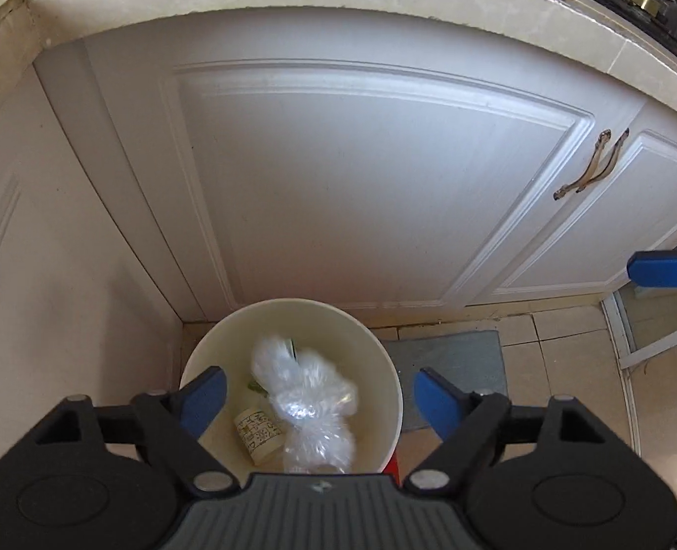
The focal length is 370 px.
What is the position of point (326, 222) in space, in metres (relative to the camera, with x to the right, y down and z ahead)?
(-0.016, -0.070, 0.489)

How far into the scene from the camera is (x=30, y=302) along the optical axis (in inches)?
9.39

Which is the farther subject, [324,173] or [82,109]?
[324,173]

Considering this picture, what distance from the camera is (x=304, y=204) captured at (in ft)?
1.467

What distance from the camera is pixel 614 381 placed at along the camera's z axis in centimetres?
95.2

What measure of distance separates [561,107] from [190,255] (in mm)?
534

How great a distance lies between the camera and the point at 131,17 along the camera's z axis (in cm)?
16.2

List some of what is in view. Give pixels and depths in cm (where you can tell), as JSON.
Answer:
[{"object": "small printed paper cup", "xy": [258, 430], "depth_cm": 53.6}, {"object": "white bin", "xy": [387, 378], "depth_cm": 40.4}, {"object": "grey mat", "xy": [449, 359], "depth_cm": 91.1}, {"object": "clear crumpled plastic bag", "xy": [305, 388]}]

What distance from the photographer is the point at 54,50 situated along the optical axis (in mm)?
195

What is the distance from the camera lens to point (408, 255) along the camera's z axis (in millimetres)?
593

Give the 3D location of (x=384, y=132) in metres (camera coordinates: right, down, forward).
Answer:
(0.047, -0.144, 0.350)

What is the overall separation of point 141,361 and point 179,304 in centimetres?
19.3

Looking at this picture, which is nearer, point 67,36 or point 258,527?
point 258,527

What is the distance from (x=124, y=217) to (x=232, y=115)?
0.226 m

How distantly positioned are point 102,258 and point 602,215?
789 mm

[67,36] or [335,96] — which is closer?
[67,36]

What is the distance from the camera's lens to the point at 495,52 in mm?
259

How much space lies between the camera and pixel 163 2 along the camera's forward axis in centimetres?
16.0
